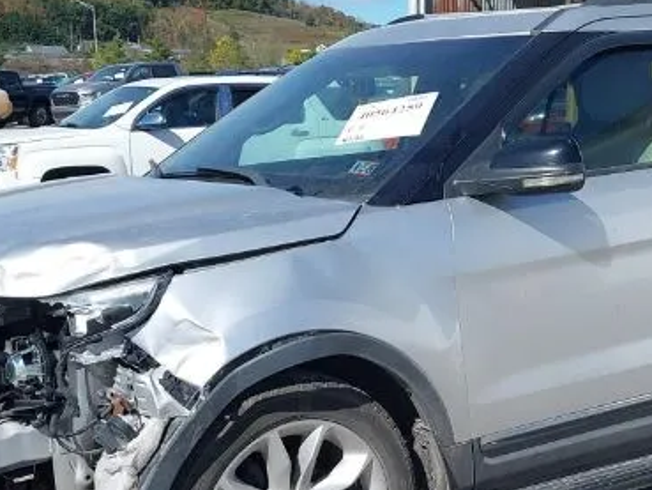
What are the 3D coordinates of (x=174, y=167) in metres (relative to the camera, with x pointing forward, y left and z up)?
(4.85, 0.58, 0.30)

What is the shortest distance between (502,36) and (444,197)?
85cm

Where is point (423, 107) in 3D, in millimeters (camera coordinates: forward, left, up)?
(4224, -330, 464)

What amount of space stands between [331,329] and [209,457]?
50 centimetres

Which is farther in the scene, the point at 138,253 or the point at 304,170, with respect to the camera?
the point at 304,170

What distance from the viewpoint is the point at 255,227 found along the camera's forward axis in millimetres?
3638

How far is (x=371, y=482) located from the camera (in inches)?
146

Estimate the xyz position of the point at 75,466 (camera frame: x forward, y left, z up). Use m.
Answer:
(3.47, 0.70, -0.62)

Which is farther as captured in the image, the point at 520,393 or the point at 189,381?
the point at 520,393

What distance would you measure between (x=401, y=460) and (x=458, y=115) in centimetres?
114

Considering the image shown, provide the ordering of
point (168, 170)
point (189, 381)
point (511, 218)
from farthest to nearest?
point (168, 170)
point (511, 218)
point (189, 381)

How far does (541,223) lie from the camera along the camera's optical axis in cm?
399

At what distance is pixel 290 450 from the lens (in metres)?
3.64

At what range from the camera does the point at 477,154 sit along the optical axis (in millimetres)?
3970

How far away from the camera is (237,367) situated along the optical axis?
3.39 meters

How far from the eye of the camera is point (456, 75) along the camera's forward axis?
4324 mm

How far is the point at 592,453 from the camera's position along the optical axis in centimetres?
413

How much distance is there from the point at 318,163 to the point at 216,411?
119cm

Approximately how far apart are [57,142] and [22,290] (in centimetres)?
937

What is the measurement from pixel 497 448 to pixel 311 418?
2.31 ft

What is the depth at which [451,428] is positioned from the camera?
381cm

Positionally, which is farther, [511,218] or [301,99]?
[301,99]

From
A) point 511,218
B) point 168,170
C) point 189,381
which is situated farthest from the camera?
point 168,170
